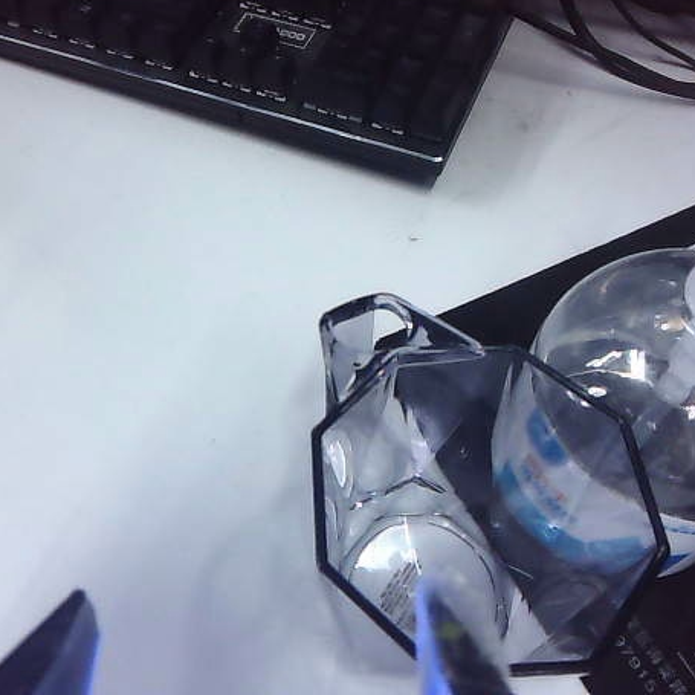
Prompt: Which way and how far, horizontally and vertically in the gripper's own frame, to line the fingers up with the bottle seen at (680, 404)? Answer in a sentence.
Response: The gripper should go 0.102 m to the right and 0.033 m down.

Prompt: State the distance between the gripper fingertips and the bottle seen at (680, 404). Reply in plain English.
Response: Distance from the fingertips to the bottle seen at (680, 404): 0.138 m.

